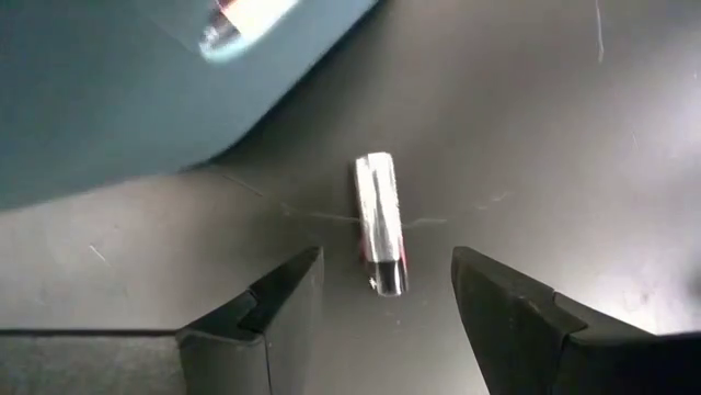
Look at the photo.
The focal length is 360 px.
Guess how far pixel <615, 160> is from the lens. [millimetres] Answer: About 152 mm.
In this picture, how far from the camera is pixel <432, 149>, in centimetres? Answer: About 14.2 cm.
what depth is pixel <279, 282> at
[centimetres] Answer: About 7.8 cm.
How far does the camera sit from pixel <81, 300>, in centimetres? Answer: About 12.7 cm.
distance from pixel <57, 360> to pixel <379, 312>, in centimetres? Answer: About 11.7 cm.
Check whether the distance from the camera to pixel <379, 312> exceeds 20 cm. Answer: Nope.
